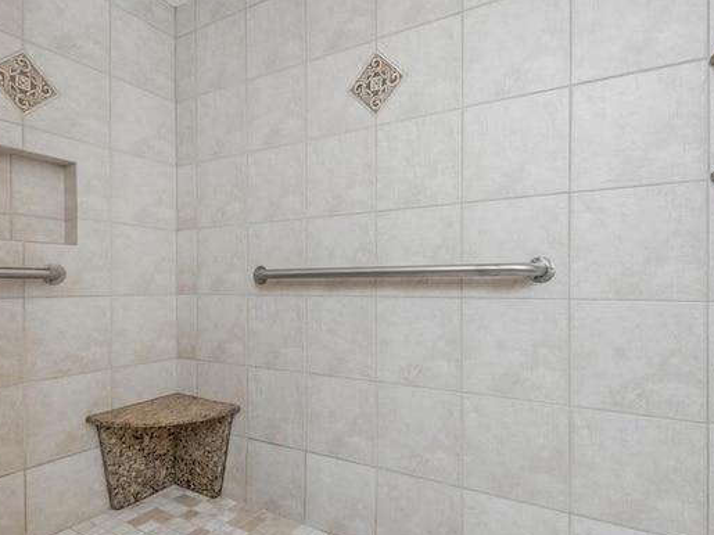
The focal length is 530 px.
The longest measurement of the granite bench top at pixel (164, 412) is around 53 cm.
The beige wall tile at pixel (641, 358) has a width of 34 cm.
Taking depth into account, the granite bench top at pixel (164, 412) and the recessed wall niche at pixel (20, 196) are 85 cm apart.
Of the beige wall tile at pixel (641, 358) and the recessed wall niche at pixel (20, 196), the more remote from the camera is the recessed wall niche.
